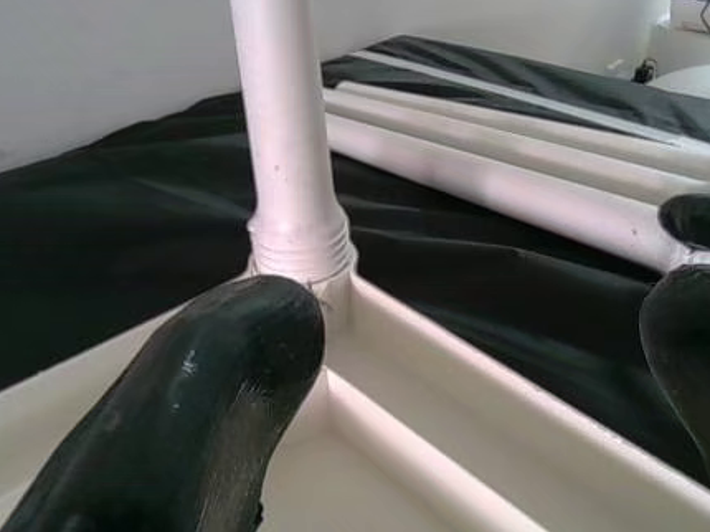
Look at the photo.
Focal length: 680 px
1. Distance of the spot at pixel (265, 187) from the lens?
31.9cm
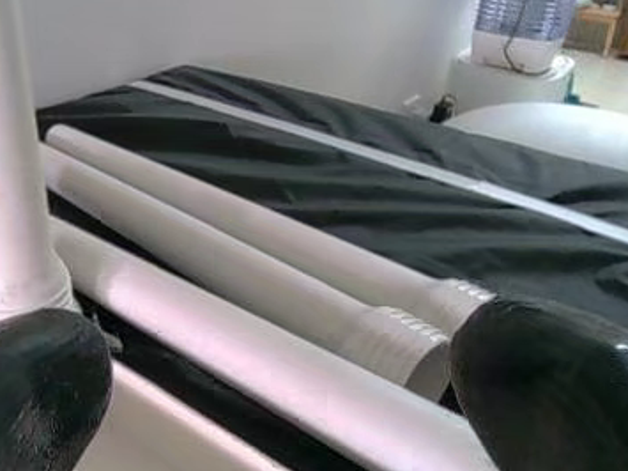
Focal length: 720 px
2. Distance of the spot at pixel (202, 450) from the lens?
28.4cm
